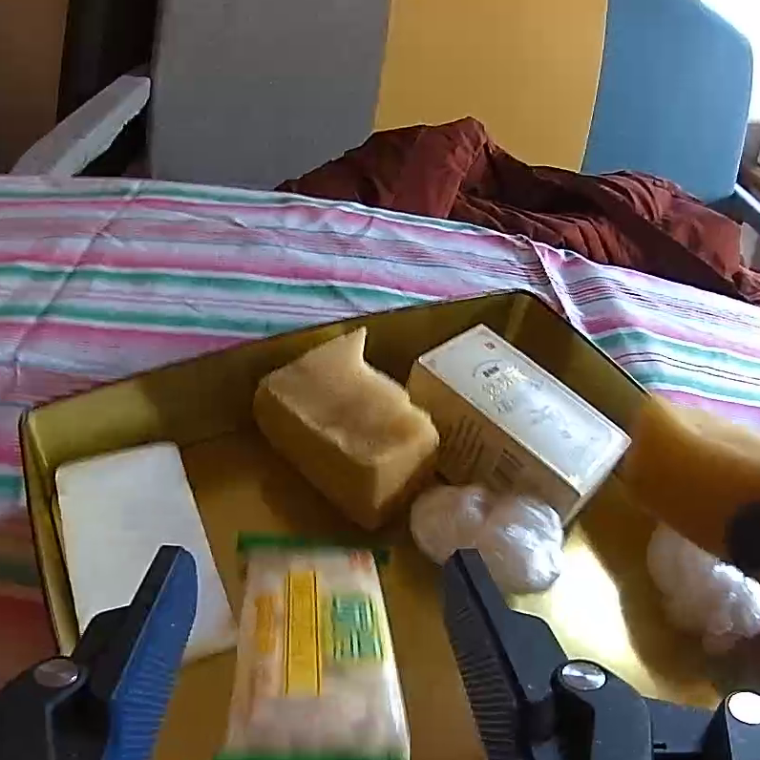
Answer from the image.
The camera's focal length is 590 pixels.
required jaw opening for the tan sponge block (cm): 5.8
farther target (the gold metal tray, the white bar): gold metal tray
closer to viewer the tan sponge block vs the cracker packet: cracker packet
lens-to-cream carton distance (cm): 23.9
